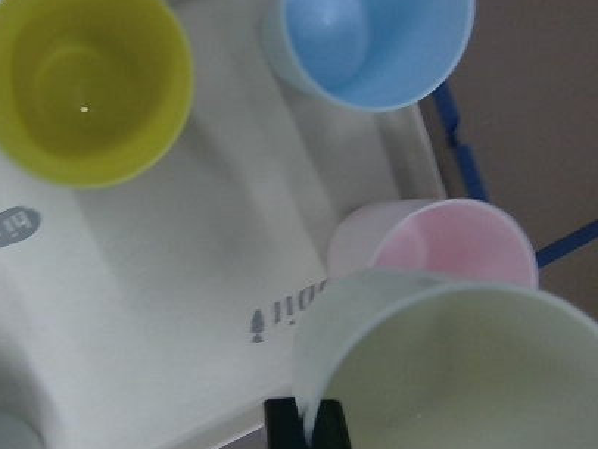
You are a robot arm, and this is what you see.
Check whether the distance from the camera to the spot at pixel <553, 111> exceeds 0.2 m.
(A) Yes (B) No
A
Give the depth of the spot at pixel <255, 50> relative to the camera.
(A) 0.091 m (B) 0.048 m (C) 0.329 m (D) 0.173 m
C
Pick the nearer of the spot at pixel <567, 21> and the spot at pixel <145, 111>.
(A) the spot at pixel <567, 21> (B) the spot at pixel <145, 111>
B
